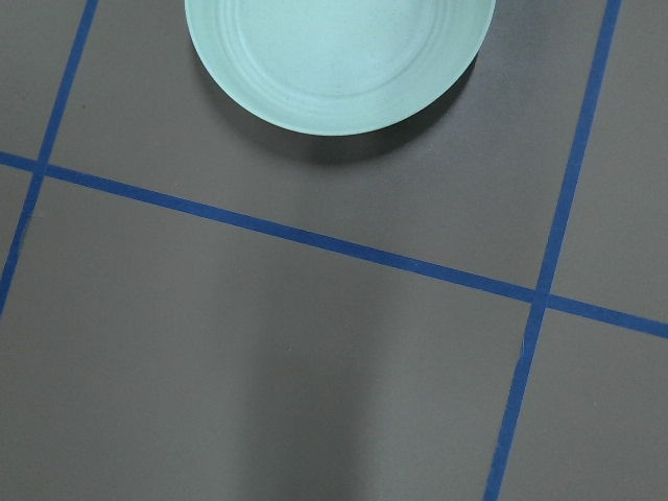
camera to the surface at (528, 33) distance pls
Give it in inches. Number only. 14.4
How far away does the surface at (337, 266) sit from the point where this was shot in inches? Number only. 14.5
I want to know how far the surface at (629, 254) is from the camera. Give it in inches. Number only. 13.8
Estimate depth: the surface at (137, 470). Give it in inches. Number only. 14.6
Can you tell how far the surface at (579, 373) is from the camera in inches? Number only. 13.7
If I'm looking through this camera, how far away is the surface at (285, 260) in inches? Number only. 14.6
